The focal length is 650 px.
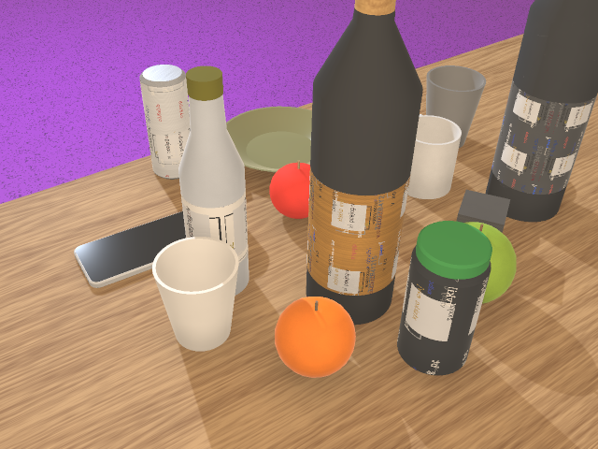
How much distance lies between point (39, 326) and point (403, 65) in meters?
0.415

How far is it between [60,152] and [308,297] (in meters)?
1.654

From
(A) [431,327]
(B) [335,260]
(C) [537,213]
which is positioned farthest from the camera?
(C) [537,213]

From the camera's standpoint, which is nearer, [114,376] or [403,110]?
[403,110]

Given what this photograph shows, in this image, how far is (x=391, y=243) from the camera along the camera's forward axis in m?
0.584

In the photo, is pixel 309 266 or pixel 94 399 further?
pixel 309 266

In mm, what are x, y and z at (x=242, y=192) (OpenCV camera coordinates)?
(-52, -30, 600)

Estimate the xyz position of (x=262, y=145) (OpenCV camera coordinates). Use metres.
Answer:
(-0.050, -0.107, 0.881)

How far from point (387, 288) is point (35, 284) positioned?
357 millimetres

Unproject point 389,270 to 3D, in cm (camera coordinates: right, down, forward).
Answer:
(8.4, 4.3, 60.7)

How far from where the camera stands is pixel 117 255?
27.33 inches

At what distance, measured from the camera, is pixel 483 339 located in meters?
0.622

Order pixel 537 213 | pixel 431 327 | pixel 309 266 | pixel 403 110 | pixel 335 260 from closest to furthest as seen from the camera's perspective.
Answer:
pixel 403 110, pixel 431 327, pixel 335 260, pixel 309 266, pixel 537 213

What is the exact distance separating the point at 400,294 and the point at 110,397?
11.68 inches

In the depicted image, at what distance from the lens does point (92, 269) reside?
67.6 centimetres

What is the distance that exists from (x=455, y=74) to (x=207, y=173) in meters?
0.458

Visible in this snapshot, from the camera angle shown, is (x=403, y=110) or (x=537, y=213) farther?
(x=537, y=213)

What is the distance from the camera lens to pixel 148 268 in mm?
687

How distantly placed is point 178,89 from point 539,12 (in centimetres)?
39.4

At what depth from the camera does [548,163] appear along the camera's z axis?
71.5cm

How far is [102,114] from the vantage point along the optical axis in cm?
220.9

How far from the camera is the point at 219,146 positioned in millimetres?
563

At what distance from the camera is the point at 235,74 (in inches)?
97.11
